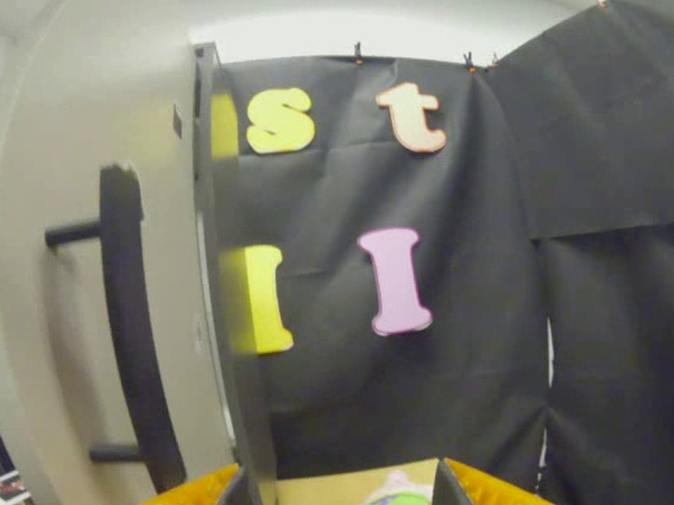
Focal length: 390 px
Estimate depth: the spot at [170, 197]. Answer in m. 0.316 m
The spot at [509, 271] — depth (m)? 0.906 m
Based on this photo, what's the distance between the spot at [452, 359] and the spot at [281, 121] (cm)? 82.2 cm
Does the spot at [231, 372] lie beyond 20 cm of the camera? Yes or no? Yes
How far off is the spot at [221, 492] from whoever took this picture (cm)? 10.9 cm
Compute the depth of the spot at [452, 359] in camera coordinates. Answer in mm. 882 mm
